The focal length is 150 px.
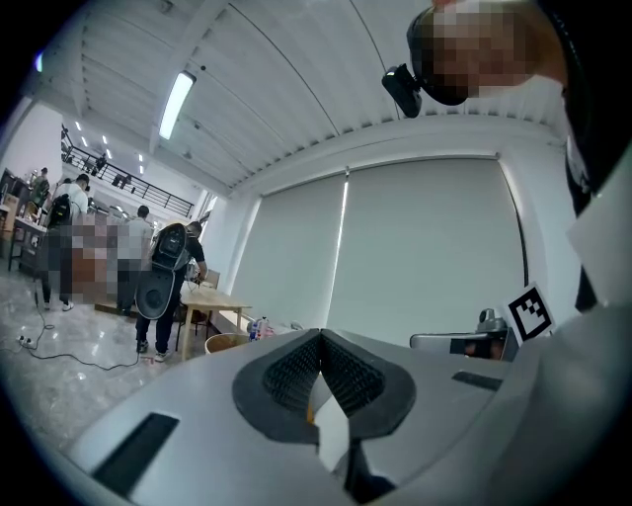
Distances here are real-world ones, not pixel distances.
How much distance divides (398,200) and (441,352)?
1.483 meters

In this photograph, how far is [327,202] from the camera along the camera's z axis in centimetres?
177.2

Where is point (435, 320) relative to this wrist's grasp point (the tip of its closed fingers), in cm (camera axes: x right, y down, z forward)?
(88.5, 45.7, 79.6)

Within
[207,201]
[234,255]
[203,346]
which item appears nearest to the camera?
[203,346]

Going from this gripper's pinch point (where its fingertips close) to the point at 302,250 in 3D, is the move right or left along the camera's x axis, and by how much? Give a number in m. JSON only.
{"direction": "left", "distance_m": 0.193}

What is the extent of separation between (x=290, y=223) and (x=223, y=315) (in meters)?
1.743

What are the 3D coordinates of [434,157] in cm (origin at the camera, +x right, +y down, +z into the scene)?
(121.4, -100.9, 117.4)

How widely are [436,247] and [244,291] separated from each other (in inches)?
97.34

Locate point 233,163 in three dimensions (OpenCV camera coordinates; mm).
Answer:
(-1542, -1641, 2267)

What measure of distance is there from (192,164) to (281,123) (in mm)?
2284

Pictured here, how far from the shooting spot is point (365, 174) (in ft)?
5.217

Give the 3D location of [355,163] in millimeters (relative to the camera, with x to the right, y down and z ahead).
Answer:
(447, -1070, 1591)

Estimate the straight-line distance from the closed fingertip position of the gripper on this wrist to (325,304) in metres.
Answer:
1.393

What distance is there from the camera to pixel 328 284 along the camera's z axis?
1.469 meters

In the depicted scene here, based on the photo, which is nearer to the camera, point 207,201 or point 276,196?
point 276,196

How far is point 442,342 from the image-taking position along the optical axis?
0.146 metres

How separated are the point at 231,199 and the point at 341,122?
9.348 feet

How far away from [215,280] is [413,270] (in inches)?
116.72

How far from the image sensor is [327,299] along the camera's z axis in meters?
1.429

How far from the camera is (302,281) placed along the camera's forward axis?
163.7cm

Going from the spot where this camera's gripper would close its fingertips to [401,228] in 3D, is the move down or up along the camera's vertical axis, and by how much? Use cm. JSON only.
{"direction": "up", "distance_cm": 27.7}

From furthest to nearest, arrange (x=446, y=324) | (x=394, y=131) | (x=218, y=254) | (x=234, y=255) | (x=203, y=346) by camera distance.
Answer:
(x=218, y=254) > (x=234, y=255) > (x=203, y=346) > (x=394, y=131) > (x=446, y=324)

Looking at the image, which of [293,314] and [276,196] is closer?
[293,314]

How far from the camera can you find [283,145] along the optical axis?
6.049ft

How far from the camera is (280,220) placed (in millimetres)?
2134

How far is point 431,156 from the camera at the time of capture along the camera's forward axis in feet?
3.843
